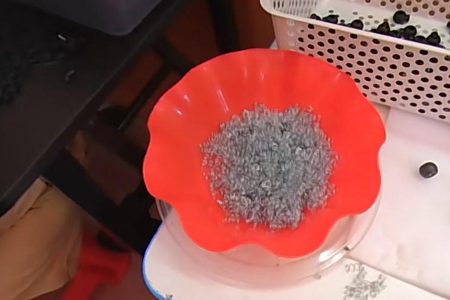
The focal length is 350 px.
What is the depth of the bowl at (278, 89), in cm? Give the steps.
Edge pixels: (142, 169), (380, 169)
True size ≈ 24.7 cm
Size in the image = 380 - 142 = 238 px
Depth = focal length · true size / size in the image = 350 · 24.7 / 238 = 36.3 cm
